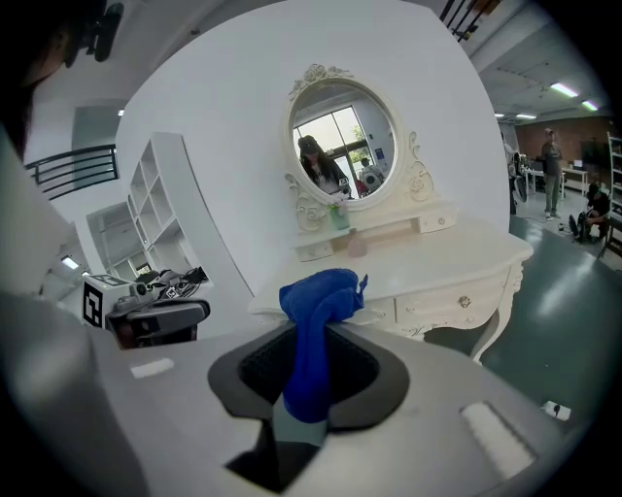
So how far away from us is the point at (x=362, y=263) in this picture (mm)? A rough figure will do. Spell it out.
five hundred seven millimetres
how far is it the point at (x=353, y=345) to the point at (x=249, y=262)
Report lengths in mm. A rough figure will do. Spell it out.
one thousand sixty-nine millimetres
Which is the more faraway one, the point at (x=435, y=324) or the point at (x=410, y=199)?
the point at (x=410, y=199)
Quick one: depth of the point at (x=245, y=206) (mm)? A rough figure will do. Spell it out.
eight hundred thirty-six millimetres
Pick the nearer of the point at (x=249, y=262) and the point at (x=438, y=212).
the point at (x=438, y=212)
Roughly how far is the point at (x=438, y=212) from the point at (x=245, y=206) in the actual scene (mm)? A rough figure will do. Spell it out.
nine hundred eighty-six millimetres
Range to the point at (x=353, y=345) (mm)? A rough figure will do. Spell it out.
sixty-nine millimetres
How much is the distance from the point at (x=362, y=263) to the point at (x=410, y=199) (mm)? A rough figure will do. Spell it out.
three hundred eighty-nine millimetres
